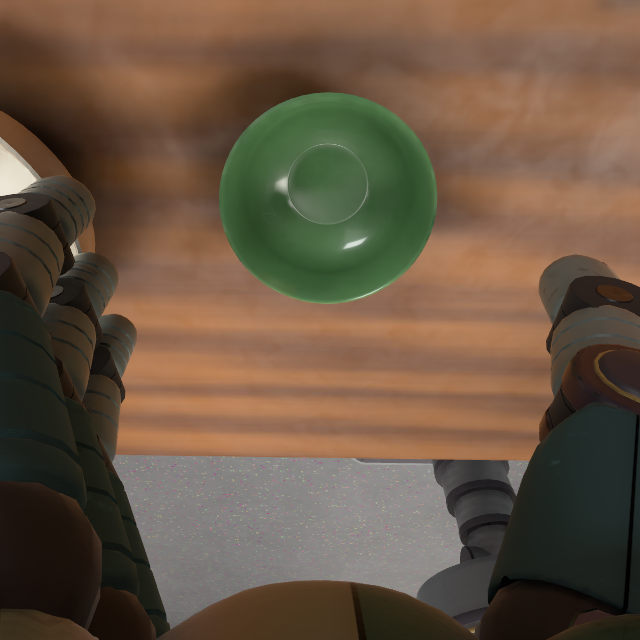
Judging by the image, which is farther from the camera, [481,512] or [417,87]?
[481,512]

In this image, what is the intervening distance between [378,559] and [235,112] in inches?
104.21

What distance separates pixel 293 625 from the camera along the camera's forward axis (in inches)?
1.56

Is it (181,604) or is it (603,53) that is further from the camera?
(181,604)

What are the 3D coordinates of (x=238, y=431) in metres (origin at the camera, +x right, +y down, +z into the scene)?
(-0.078, 0.107, 0.392)

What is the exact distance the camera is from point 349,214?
25.2 centimetres

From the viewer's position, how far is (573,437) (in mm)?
106

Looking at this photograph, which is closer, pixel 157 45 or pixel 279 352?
pixel 157 45

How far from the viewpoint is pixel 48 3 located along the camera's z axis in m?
0.198

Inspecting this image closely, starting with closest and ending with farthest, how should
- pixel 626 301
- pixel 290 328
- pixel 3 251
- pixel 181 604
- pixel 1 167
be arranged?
pixel 3 251 < pixel 626 301 < pixel 1 167 < pixel 290 328 < pixel 181 604

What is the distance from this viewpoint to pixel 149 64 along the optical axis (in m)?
0.212

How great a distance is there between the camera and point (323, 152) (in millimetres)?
230

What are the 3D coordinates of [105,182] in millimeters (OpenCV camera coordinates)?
(-132, -84, 250)

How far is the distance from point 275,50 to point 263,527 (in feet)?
7.646

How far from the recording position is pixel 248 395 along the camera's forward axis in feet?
1.185

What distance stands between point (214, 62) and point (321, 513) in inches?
85.28

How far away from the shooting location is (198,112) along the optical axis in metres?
0.226

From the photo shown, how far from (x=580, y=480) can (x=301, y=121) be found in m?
0.197

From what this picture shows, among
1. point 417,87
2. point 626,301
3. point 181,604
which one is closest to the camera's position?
point 626,301

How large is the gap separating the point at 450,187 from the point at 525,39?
78 mm

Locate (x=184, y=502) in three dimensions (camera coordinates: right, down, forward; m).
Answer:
(-0.674, 0.908, 2.023)

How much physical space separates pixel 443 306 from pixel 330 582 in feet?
0.884

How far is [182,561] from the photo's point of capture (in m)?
2.421
